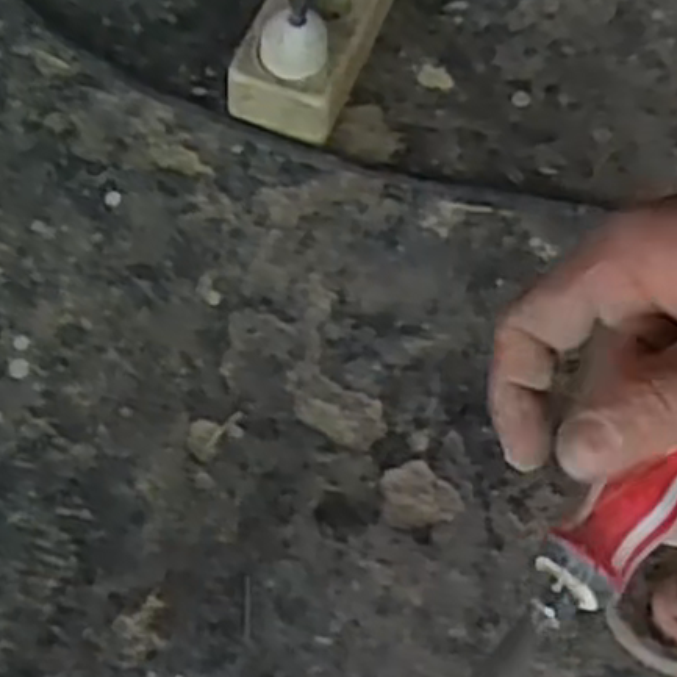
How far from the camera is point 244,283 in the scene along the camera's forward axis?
54.8 centimetres

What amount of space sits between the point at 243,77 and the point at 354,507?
22.3 cm

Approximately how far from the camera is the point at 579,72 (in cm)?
61.4

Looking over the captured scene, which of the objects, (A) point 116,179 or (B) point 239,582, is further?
(A) point 116,179

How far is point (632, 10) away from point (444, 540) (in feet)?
1.110

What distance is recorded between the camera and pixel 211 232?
55.8 cm

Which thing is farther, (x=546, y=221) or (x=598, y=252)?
(x=546, y=221)

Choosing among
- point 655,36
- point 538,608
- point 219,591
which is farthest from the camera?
point 655,36

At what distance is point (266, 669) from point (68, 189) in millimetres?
266

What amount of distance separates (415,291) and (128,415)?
0.511 ft

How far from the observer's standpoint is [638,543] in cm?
28.6

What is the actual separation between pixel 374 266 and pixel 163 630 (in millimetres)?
206

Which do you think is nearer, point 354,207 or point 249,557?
point 249,557

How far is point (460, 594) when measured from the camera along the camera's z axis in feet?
1.595

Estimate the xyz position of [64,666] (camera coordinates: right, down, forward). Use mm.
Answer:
(-118, 141, 464)

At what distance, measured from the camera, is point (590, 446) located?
0.286m

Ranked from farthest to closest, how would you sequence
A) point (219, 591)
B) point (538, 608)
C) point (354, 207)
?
point (354, 207) > point (219, 591) > point (538, 608)

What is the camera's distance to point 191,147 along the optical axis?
0.578 meters

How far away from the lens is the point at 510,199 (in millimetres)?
567

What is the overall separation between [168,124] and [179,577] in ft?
0.812

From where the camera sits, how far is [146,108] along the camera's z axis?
1.925ft

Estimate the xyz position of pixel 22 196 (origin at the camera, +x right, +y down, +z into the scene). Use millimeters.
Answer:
(-167, -75, 563)

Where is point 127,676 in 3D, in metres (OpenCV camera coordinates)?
(-0.090, 0.144, 0.462)
